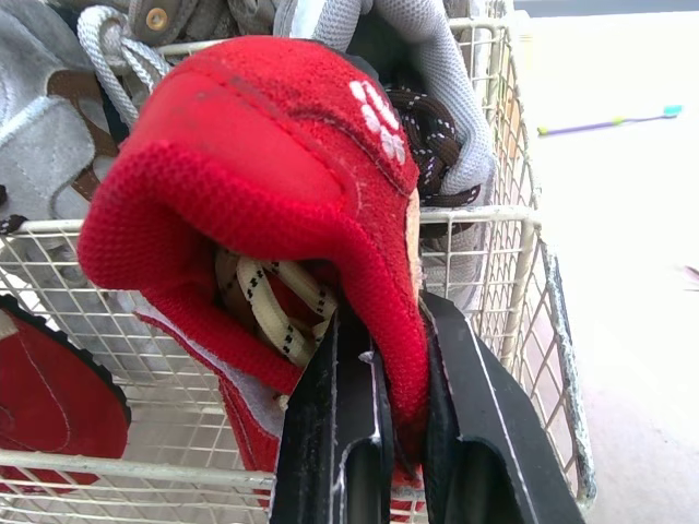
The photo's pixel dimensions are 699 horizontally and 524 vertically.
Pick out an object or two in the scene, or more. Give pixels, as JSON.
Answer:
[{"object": "laces", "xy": [268, 300]}]

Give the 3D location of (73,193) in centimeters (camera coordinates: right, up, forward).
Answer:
(-10.6, 2.8, 16.4)

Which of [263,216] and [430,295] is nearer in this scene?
[263,216]

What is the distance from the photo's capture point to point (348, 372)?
0.07 meters

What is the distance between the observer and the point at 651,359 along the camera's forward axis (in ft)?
0.85

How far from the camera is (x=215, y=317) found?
0.08m

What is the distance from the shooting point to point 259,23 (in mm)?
159

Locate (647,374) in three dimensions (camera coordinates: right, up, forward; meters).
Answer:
(0.178, -0.065, 0.251)

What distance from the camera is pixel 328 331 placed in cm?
7.8

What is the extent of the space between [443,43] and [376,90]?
0.07 m

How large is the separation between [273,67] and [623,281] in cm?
33.6

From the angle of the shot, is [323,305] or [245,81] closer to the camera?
[245,81]

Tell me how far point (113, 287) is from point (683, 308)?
350 mm

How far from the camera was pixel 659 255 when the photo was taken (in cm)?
33.7

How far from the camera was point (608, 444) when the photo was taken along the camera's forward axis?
0.721ft

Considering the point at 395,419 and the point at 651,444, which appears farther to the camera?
the point at 651,444

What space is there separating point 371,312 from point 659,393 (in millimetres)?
257

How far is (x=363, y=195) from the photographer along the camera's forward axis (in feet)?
0.21
